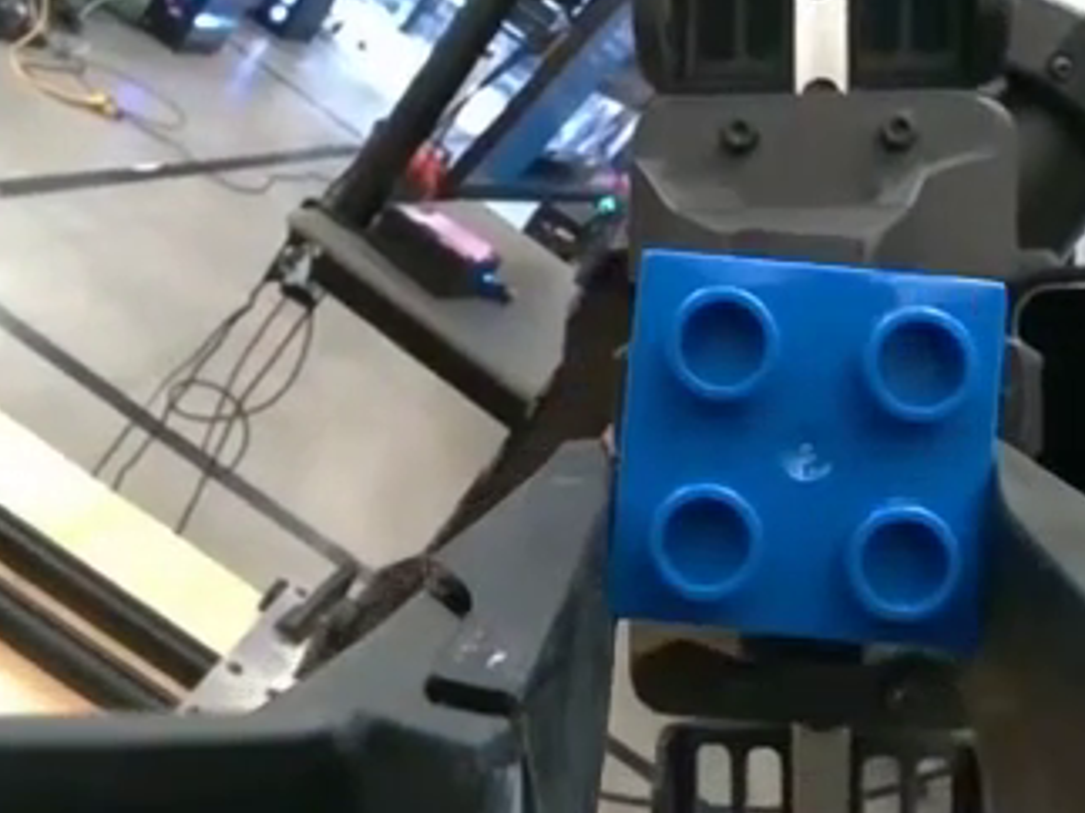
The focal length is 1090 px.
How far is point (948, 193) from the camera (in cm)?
16.5
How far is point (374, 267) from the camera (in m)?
1.183
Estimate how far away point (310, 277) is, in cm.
119.3
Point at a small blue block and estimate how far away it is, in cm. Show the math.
Position in the image: (807, 431)
Edges: (619, 434), (993, 470)
Size in the image = √((993 - 619)² + (470 - 434)²) = 376 px
Physical size ≈ 3.2 cm
Depth = focal length · physical size / size in the image = 1090 · 3.2 / 376 = 9.3 cm
